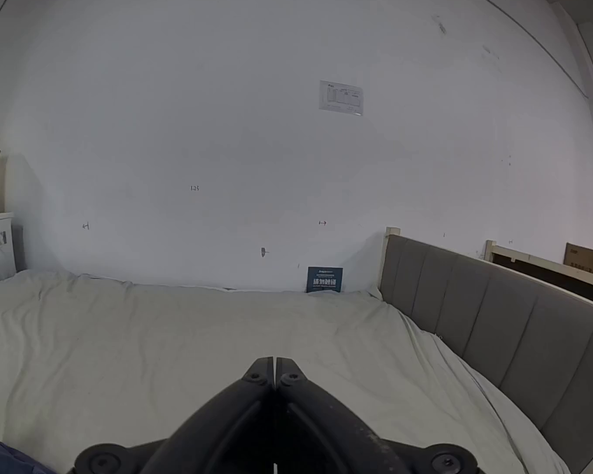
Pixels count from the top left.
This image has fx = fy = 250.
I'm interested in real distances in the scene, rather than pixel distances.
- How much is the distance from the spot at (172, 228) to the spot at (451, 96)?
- ~177 centimeters
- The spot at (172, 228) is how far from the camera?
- ~109 centimeters
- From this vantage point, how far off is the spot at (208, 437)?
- ~5 centimeters
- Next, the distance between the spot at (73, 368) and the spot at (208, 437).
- ~65 centimeters
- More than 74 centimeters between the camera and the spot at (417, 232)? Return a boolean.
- true
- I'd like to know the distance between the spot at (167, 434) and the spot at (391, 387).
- ~49 centimeters
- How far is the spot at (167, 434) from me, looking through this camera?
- ~30 centimeters
